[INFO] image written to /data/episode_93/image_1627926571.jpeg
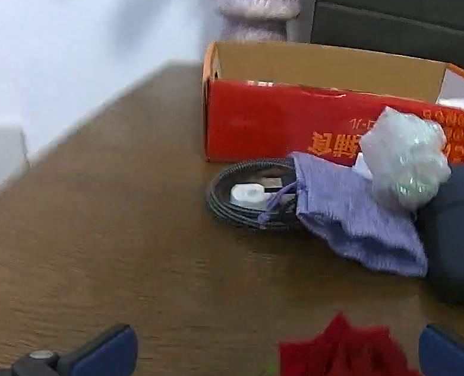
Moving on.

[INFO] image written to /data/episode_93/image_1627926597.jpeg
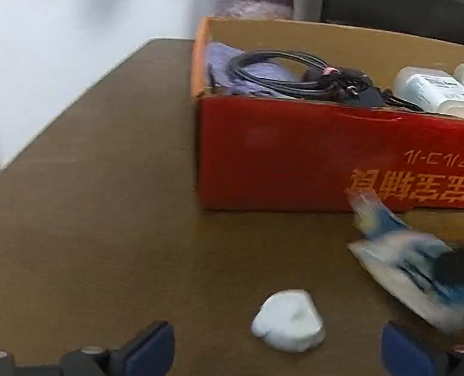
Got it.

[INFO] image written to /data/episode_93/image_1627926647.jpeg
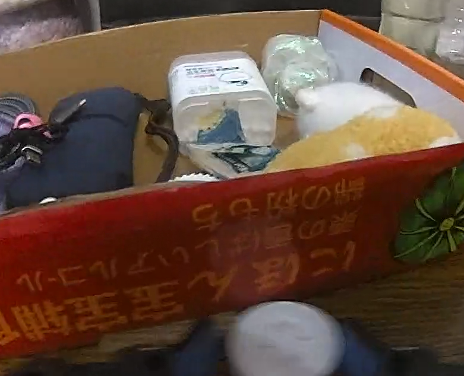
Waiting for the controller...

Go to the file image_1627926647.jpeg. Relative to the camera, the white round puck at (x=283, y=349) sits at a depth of 0.144 m.
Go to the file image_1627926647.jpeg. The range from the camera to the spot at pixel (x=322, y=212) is 0.144 m.
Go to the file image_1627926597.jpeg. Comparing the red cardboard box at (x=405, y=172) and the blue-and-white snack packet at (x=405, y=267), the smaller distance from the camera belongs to the blue-and-white snack packet.
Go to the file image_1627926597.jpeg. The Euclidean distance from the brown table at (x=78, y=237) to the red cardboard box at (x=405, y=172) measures 0.186 m.
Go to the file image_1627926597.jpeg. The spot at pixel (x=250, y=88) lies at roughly 0.305 m from the camera.
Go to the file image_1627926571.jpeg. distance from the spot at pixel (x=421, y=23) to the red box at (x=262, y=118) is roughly 0.367 m
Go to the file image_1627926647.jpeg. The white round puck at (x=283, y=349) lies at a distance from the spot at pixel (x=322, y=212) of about 0.049 m.
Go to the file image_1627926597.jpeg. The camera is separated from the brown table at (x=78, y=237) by 0.231 m.
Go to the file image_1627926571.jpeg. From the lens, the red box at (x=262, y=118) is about 0.339 m away.
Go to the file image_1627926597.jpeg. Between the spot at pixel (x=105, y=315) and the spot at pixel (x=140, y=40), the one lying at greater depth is the spot at pixel (x=140, y=40).
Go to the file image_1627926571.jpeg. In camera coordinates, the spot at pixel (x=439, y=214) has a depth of 0.254 m.
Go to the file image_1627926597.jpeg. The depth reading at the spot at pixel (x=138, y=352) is 0.112 m.
